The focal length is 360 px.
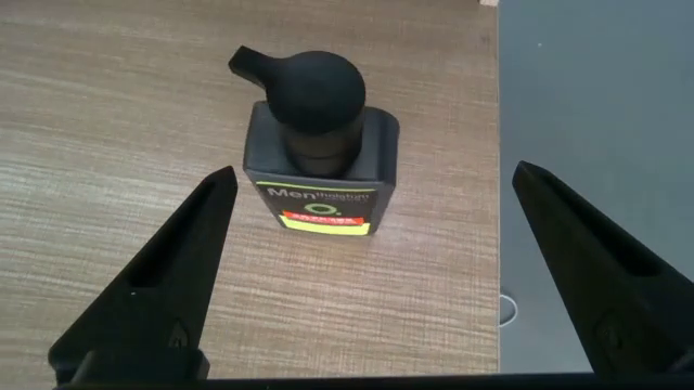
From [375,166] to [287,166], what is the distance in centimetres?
3.6

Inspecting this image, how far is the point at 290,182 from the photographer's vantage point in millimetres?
151

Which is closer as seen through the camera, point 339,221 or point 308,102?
point 308,102

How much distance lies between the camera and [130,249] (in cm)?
23.4

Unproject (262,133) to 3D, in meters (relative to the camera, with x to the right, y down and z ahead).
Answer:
(-0.035, -0.025, 0.148)

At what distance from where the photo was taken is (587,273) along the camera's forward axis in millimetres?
82

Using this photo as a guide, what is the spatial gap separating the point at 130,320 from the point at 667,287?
10.6 centimetres

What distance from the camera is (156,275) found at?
0.08m

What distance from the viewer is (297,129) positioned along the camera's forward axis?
0.369ft

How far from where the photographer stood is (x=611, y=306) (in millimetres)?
75

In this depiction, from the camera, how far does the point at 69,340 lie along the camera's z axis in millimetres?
64

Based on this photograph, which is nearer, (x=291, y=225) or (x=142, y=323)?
(x=142, y=323)

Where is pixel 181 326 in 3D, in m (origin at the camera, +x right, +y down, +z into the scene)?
(-0.036, 0.030, 0.078)

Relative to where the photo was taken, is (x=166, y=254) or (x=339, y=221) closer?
(x=166, y=254)

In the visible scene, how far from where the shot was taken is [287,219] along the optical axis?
8.07 inches

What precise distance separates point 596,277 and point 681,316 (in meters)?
0.02

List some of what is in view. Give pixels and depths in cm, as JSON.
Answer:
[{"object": "black pump bottle", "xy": [320, 161], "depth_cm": 13.1}]
